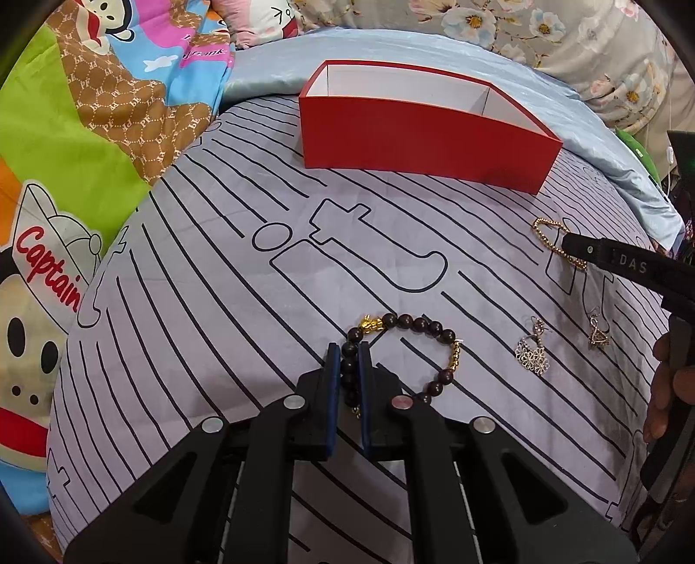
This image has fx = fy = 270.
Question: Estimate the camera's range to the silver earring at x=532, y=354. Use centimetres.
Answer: It's about 12.5 centimetres away.

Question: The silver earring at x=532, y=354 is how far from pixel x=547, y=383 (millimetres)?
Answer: approx 22 millimetres

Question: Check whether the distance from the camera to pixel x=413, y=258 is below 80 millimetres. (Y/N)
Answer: N

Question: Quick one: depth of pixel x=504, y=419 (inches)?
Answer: About 4.2 inches.

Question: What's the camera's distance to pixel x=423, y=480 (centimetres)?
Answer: 4.5 centimetres from the camera.

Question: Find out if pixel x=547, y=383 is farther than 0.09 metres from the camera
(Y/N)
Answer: Y

